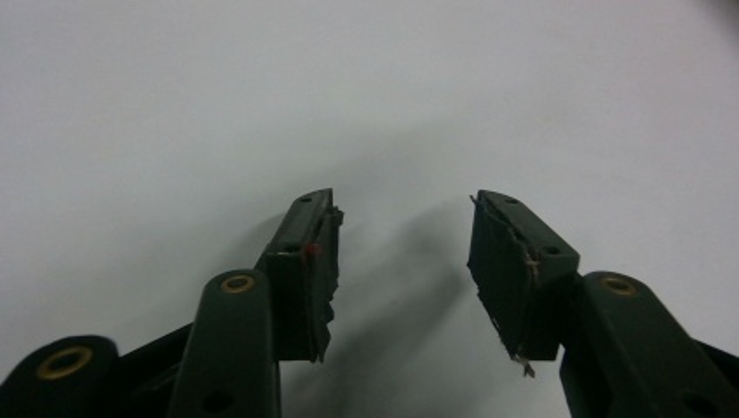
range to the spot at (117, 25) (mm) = 155
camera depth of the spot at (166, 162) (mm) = 130
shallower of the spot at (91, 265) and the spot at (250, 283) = spot at (250, 283)
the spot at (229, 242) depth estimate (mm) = 121
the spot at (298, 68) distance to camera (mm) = 153
